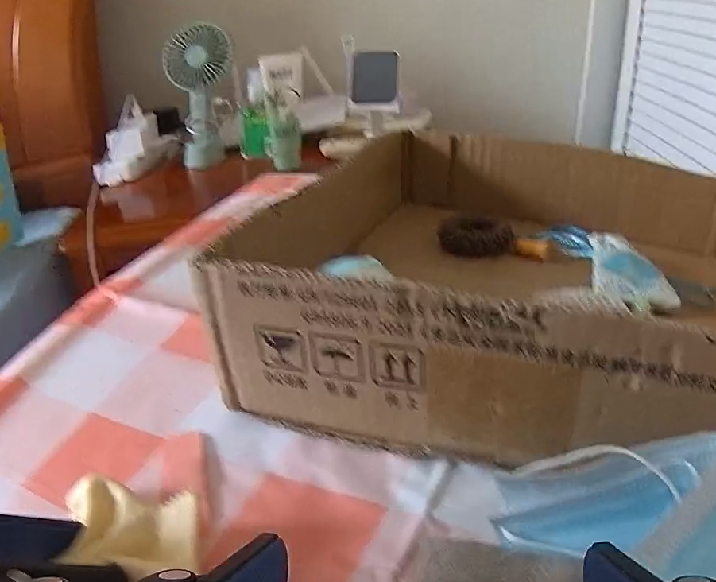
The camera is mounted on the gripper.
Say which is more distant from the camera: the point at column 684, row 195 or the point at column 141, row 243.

the point at column 141, row 243

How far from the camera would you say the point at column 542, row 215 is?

approx. 41.5 centimetres

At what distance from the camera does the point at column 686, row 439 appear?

approx. 17.3 centimetres

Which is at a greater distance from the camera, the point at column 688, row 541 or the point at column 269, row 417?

the point at column 269, row 417

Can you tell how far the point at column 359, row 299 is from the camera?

approx. 20.8 centimetres

